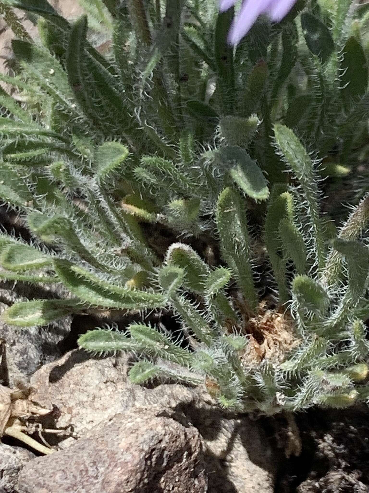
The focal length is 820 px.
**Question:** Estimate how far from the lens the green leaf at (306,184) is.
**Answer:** It's 0.157 m away.

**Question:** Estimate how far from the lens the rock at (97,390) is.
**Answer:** It's 0.170 m away.

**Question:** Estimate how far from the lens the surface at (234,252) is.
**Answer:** It's 0.166 m away.

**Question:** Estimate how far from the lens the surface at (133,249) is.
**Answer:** It's 0.176 m away.

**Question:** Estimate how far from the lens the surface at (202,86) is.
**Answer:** It's 0.186 m away.

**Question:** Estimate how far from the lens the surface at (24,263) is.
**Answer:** It's 0.164 m away.

